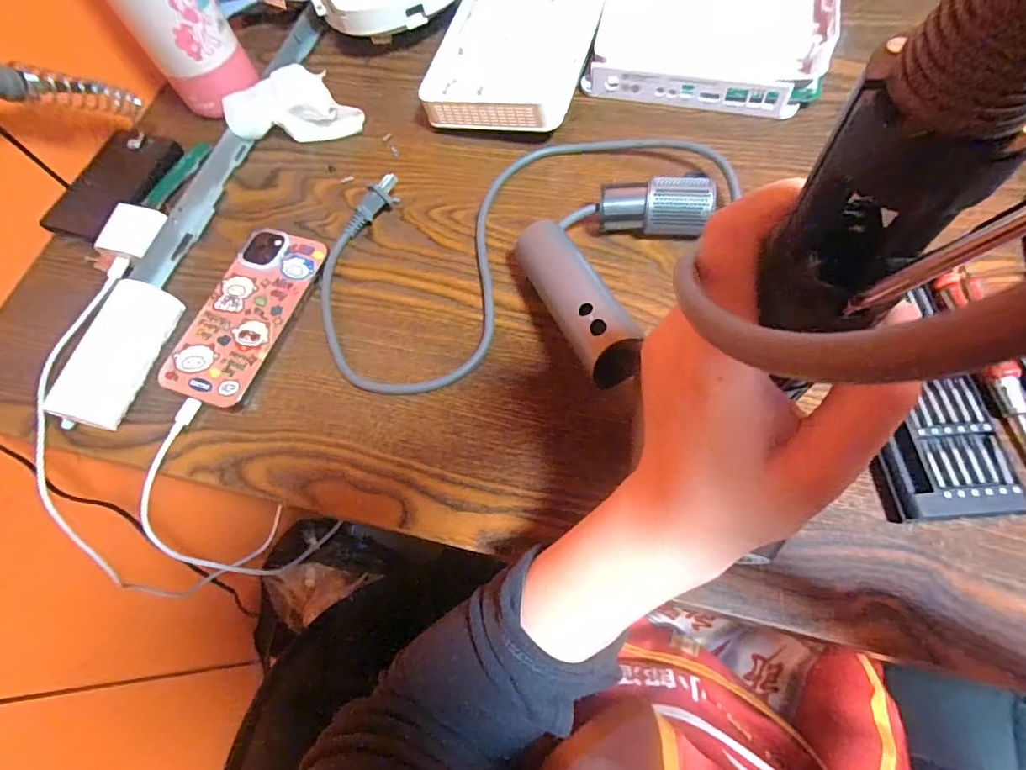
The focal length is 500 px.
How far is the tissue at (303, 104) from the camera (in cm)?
43.8
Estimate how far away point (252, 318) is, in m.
0.37
